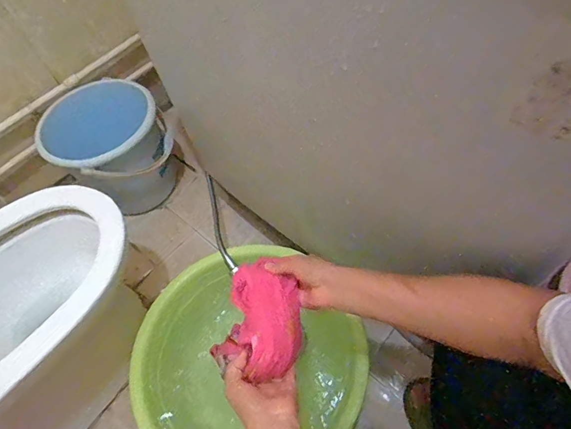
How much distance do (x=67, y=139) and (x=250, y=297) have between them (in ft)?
3.183

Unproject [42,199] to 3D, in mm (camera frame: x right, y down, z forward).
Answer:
(-493, -30, 799)

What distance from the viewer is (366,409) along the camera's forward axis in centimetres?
84.9

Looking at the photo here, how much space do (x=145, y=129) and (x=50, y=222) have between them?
397 millimetres

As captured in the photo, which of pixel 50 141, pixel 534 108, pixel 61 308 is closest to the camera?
pixel 534 108

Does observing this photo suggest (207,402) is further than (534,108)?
Yes

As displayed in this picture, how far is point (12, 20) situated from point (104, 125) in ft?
1.148

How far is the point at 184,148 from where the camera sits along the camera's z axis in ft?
4.420

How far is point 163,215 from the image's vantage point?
1.196 m

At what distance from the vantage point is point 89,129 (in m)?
1.239

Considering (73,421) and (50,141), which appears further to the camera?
(50,141)

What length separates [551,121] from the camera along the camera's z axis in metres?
0.314

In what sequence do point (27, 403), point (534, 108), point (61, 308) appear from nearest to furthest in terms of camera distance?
1. point (534, 108)
2. point (61, 308)
3. point (27, 403)

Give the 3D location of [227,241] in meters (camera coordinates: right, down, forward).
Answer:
(-0.168, 0.078, 1.148)

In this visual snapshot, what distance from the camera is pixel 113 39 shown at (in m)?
1.172

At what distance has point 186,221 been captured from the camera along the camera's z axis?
120.3 cm

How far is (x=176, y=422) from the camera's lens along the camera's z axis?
2.458 feet

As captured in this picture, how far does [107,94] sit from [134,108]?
87mm

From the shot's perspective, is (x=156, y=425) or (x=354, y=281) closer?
(x=354, y=281)

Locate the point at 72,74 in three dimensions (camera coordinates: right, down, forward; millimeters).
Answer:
(-621, -409, 1150)

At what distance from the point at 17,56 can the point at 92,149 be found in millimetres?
315

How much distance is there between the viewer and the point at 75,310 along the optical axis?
2.378 feet

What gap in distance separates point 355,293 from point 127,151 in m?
0.805
